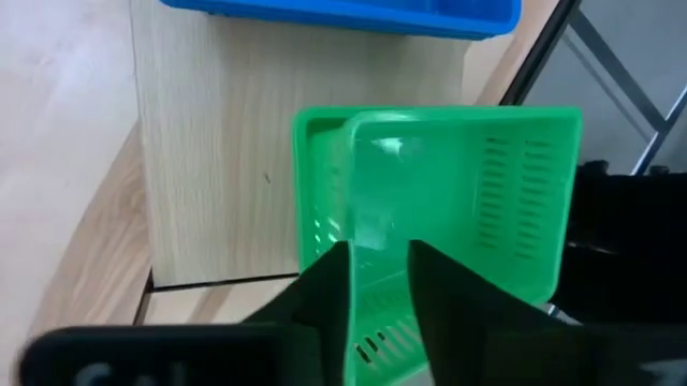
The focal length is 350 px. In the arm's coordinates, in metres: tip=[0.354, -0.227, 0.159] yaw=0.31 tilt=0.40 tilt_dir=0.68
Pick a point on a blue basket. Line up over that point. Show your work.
Blue basket: pixel (462, 19)
Where the gripper would land: (292, 191)
Offset right in the image ≈ 0.059 m
Offset up in the image ≈ 0.086 m
Image right, in the arm's axes = (cos(yaw), sin(yaw)) = (cos(0.31), sin(0.31)) = (0.952, 0.305)
Image up, in the arm's axes = (-sin(yaw), cos(yaw)) = (-0.305, 0.952)
Move = offset right × image right + offset up × image up = 0.059 × (0.952, 0.305) + 0.086 × (-0.305, 0.952) = (0.030, 0.100) m
Goal = tip + move = (0.354, -0.227) + (0.030, 0.100) = (0.384, -0.127) m
Length of the move = √(0.030² + 0.100²) = 0.104 m
Lined up before moving (within 0.02 m)? 0.104 ≥ 0.02, so no
